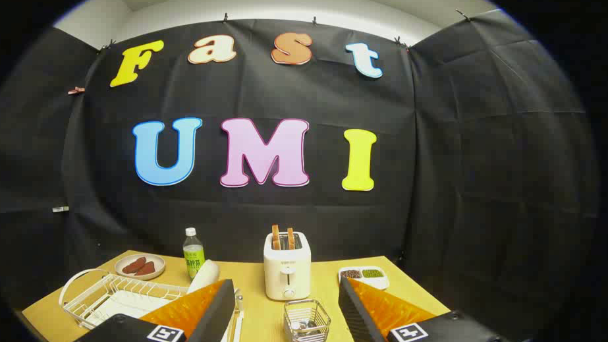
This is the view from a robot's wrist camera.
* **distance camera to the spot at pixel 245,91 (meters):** 0.814
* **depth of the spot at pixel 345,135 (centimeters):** 90.2
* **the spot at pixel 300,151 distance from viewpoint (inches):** 33.6
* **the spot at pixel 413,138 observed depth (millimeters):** 993
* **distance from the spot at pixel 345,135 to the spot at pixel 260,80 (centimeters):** 45.0
